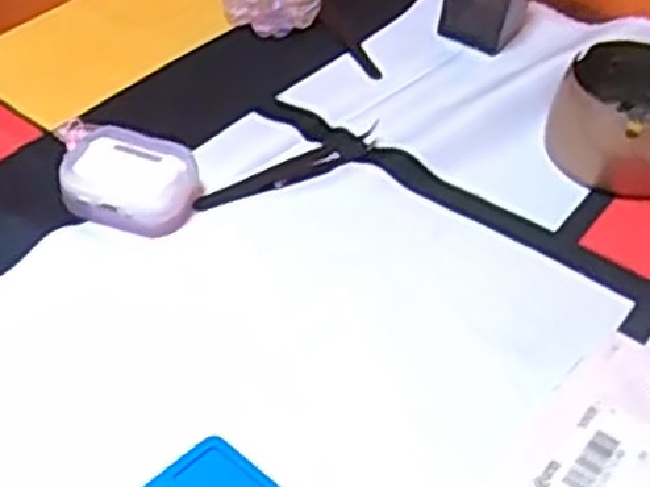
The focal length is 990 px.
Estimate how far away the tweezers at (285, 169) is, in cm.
53.7
